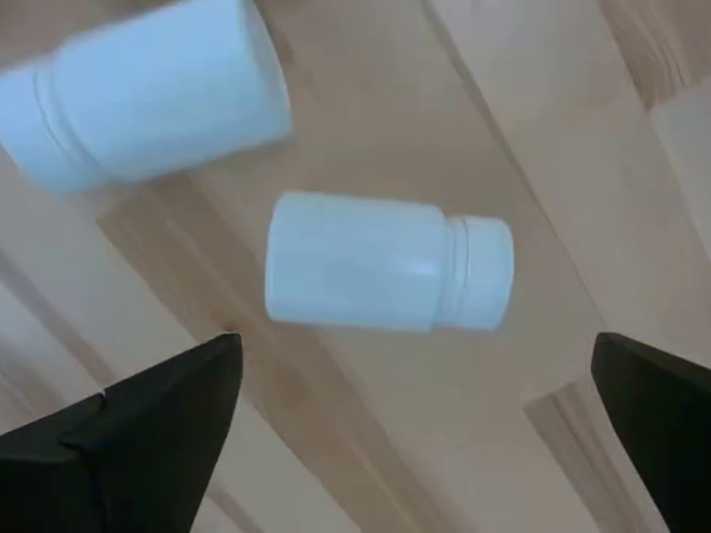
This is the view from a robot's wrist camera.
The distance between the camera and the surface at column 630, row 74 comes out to fifteen centimetres.
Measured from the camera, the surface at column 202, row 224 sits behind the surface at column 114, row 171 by four centimetres.
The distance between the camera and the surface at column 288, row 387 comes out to nineteen centimetres.
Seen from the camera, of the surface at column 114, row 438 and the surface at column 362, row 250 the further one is the surface at column 362, row 250.
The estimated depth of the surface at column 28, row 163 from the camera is thirteen centimetres.
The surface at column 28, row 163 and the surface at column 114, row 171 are two centimetres apart.
